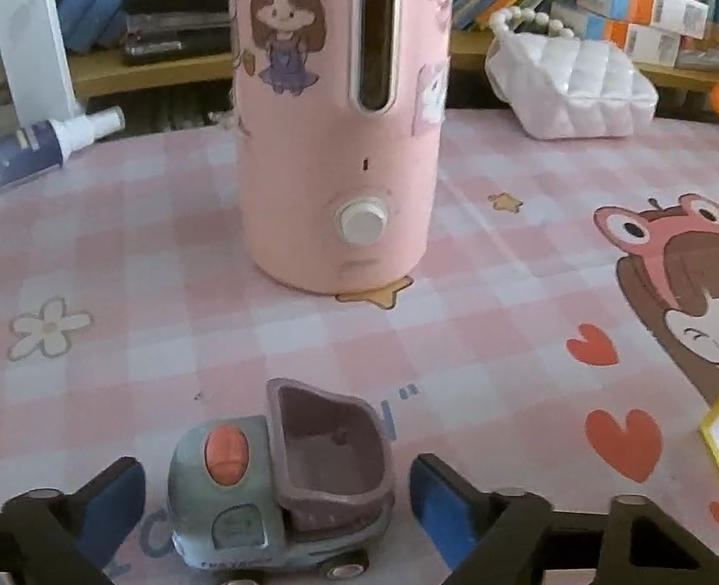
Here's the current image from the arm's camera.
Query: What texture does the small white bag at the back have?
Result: Quilted, puffy diamond shapes
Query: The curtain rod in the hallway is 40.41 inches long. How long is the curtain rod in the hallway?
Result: 40.41 inches
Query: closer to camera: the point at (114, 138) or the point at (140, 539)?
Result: the point at (140, 539)
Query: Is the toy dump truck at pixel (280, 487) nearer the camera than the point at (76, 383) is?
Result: yes
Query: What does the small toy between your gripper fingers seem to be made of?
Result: Plastic
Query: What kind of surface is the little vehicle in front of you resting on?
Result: A table with a patterned cover
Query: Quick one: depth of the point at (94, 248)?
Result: 9.9in
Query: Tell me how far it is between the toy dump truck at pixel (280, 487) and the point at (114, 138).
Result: 12.2in
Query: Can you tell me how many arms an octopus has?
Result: An octopus has eight arms.
